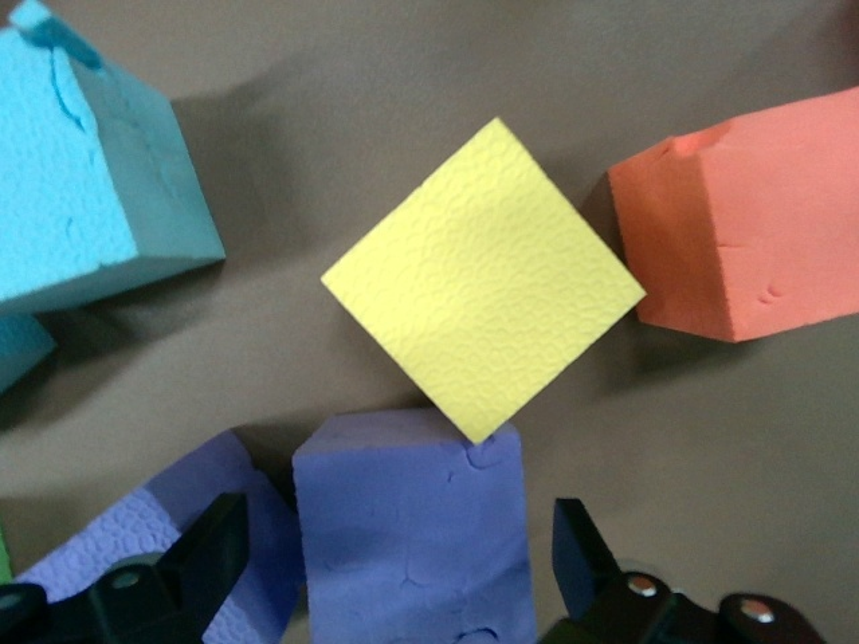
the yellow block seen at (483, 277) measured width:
5.8 centimetres
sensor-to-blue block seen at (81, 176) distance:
12.5 centimetres
